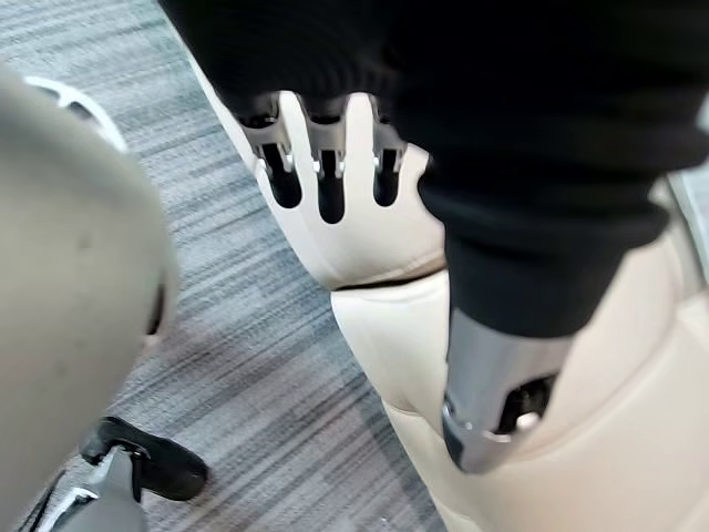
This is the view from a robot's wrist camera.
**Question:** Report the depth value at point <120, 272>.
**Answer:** 0.144 m from the camera.

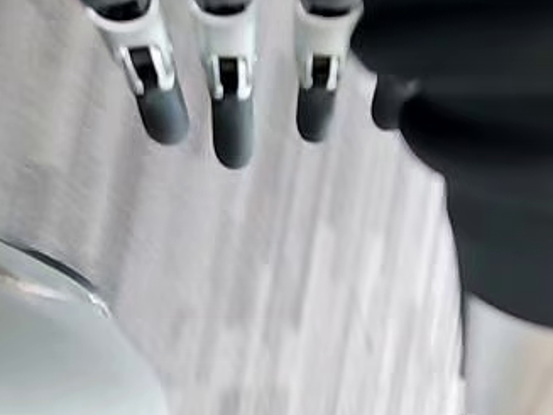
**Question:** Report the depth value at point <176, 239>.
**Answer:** 0.674 m from the camera.

